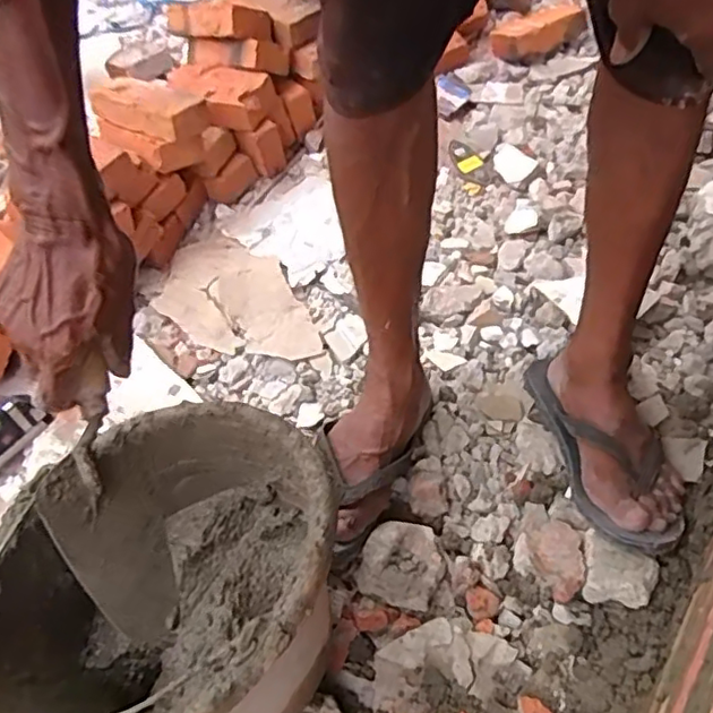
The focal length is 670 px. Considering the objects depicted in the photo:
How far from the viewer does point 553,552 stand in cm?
64.6

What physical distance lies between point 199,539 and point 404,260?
1.027 feet

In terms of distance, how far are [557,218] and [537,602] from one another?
1.856ft

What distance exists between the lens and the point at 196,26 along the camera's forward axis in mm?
1062

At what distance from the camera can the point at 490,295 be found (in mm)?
910

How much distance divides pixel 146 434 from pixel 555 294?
1.835 ft

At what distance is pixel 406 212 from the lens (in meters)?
0.598

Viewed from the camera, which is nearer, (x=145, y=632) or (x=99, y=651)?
(x=145, y=632)

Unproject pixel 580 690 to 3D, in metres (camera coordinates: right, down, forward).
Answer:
(0.203, 0.304, 0.578)

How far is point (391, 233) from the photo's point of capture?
0.596 metres

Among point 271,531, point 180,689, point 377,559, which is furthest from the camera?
point 377,559

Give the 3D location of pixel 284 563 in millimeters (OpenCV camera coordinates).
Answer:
(-63, 183, 580)

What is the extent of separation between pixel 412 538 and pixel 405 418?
125 millimetres

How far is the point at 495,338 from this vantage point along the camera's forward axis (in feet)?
2.823

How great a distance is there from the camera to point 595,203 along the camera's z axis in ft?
2.080

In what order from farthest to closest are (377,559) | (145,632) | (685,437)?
1. (685,437)
2. (377,559)
3. (145,632)

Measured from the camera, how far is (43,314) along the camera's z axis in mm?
417

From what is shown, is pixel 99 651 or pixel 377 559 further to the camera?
pixel 377 559

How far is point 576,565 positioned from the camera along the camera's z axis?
0.627 metres

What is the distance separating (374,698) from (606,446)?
1.087 ft

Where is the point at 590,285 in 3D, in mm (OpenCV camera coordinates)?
(239, -70, 691)

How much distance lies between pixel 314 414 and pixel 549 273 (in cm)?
37.8

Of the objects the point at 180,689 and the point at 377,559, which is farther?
the point at 377,559
